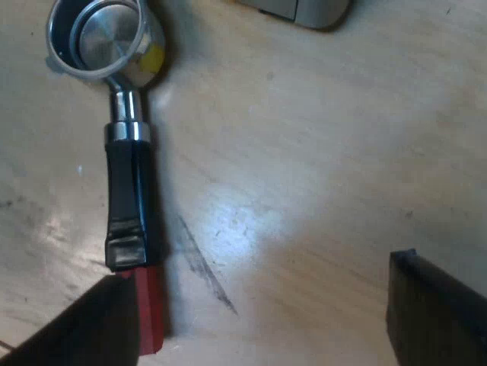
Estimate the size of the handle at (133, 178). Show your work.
Actual size ≈ 8.2 cm
Opposite edges: (133, 123), (133, 268)
Apparent size = 268 − 123 = 145 px
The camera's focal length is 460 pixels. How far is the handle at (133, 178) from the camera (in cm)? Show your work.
Depth = focal length × actual size / apparent size = 460 × 8.2 / 145 = 26.0 cm
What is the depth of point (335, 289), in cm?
26.8
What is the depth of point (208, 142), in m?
0.28
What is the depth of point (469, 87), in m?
0.27
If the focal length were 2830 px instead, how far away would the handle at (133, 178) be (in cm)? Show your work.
Depth = focal length × actual size / apparent size = 2830 × 8.2 / 145 = 160.0 cm
